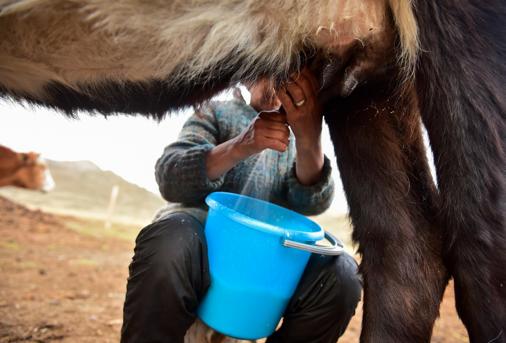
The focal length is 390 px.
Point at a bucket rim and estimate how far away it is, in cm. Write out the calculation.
Location: (263, 224)
Edges: (205, 201), (323, 237)
Span in pixels = √((323 − 205)² + (237 − 201)²) = 123 px
Physical span ≈ 26.0 cm
Depth = focal length × physical span / span in pixels = 390 × 26.0 / 123 = 82.4 cm
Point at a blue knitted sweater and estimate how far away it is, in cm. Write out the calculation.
Location: (259, 173)
Edges: (162, 153), (332, 185)
Span in pixels = √((332 − 162)² + (185 − 153)²) = 173 px
Physical span ≈ 49.5 cm
Depth = focal length × physical span / span in pixels = 390 × 49.5 / 173 = 111.6 cm
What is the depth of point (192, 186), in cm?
100.3
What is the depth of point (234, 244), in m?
0.867
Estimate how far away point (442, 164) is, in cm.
71.6
